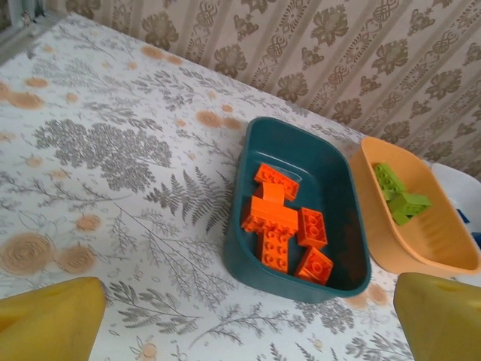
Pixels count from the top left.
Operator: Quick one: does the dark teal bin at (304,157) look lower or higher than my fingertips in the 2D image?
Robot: higher
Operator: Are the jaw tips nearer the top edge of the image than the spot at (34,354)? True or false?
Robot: true
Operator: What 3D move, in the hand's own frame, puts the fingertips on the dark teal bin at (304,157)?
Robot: right: 93mm, down: 96mm and forward: 360mm
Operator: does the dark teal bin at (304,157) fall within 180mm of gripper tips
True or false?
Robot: false
